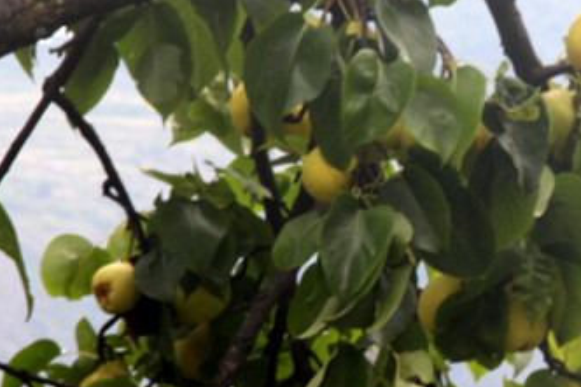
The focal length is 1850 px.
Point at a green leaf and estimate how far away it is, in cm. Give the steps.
Position in the image: (286, 67)
Opposite edges: (259, 121), (308, 23)
Apparent size = sqrt((308 - 259)^2 + (121 - 23)^2) = 110 px
True size ≈ 10.1 cm
Depth = focal length * true size / apparent size = 1850 * 10.1 / 110 = 169.9 cm
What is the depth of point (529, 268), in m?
1.921
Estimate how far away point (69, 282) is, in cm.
244.5
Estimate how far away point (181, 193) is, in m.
2.158
